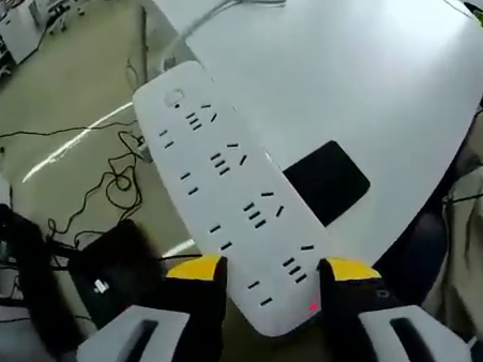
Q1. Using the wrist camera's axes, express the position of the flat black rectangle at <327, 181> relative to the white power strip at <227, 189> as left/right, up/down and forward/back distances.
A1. Right by 7.0 centimetres, up by 0.2 centimetres, forward by 2.2 centimetres.

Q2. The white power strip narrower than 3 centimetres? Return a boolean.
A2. False

